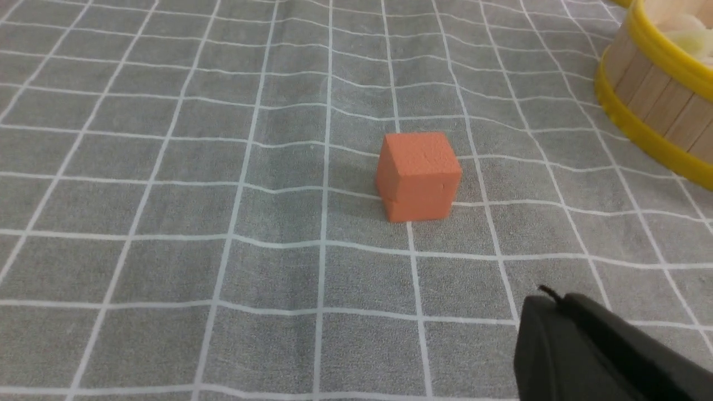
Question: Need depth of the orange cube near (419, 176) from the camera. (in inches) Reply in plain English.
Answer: Looking through the camera, the orange cube near (419, 176) is about 10.1in away.

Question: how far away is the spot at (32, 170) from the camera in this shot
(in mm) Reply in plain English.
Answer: The distance between the lens and the spot at (32, 170) is 274mm.

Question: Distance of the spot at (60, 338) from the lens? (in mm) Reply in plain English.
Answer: The spot at (60, 338) is at a depth of 208mm.

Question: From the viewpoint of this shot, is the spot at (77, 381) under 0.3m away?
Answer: Yes.

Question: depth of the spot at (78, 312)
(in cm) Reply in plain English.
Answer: From where the picture was taken, the spot at (78, 312) is about 21.7cm away.

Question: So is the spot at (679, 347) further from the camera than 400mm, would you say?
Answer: No.

